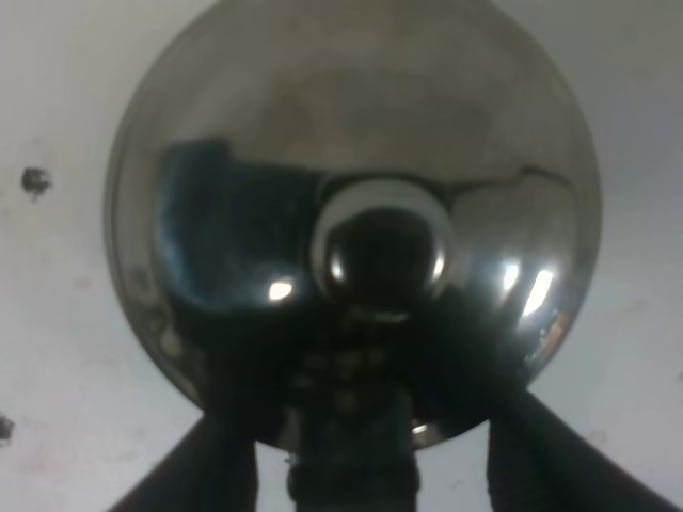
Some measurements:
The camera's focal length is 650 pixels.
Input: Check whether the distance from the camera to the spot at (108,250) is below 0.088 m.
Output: no
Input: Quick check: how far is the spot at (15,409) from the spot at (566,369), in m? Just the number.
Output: 0.161
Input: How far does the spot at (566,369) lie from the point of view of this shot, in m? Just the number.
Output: 0.196
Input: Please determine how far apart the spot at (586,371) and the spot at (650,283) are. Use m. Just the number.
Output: 0.032
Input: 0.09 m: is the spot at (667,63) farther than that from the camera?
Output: yes
